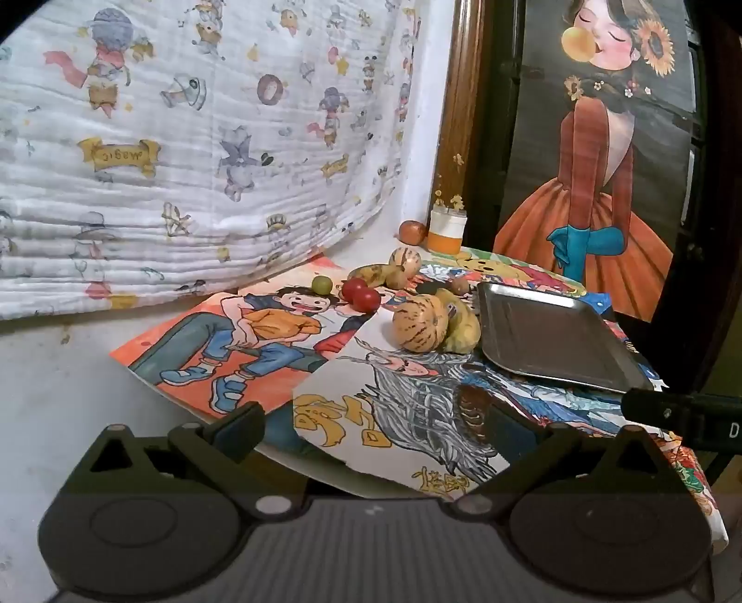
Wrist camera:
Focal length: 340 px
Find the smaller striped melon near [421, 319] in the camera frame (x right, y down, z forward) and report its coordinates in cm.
4.2, -0.2, 30.1

